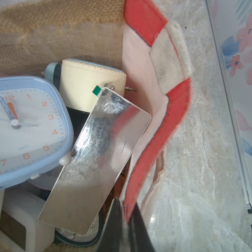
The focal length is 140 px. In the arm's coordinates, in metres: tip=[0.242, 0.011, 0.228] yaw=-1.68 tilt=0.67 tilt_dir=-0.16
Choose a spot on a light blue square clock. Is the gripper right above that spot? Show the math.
Light blue square clock: pixel (0, 130)
Going straight down, the gripper lands at: (130, 206)
Offset right in the image ≈ -0.115 m
Offset up in the image ≈ 0.051 m
Image right, in the arm's axes = (cos(yaw), sin(yaw)) = (cos(-1.68), sin(-1.68)) = (-0.109, -0.994)
Image up, in the arm's axes = (-sin(yaw), cos(yaw)) = (0.994, -0.109)
Move = offset right × image right + offset up × image up = -0.115 × (-0.109, -0.994) + 0.051 × (0.994, -0.109) = (0.063, 0.109) m
Goal = tip + move = (0.242, 0.011) + (0.063, 0.109) = (0.305, 0.120) m
Length of the move = √(0.063² + 0.109²) = 0.126 m
Lined up (within 0.02 m)? 0.126 ≥ 0.02, so no
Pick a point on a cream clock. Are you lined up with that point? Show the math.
Cream clock: pixel (88, 80)
Going straight down, the gripper lands at: (130, 206)
Offset right in the image ≈ -0.048 m
Offset up in the image ≈ 0.111 m
Image right, in the arm's axes = (cos(yaw), sin(yaw)) = (cos(-1.68), sin(-1.68)) = (-0.109, -0.994)
Image up, in the arm's axes = (-sin(yaw), cos(yaw)) = (0.994, -0.109)
Move = offset right × image right + offset up × image up = -0.048 × (-0.109, -0.994) + 0.111 × (0.994, -0.109) = (0.116, 0.036) m
Goal = tip + move = (0.242, 0.011) + (0.116, 0.036) = (0.358, 0.047) m
Length of the move = √(0.116² + 0.036²) = 0.121 m
Lined up (within 0.02 m)? 0.121 ≥ 0.02, so no
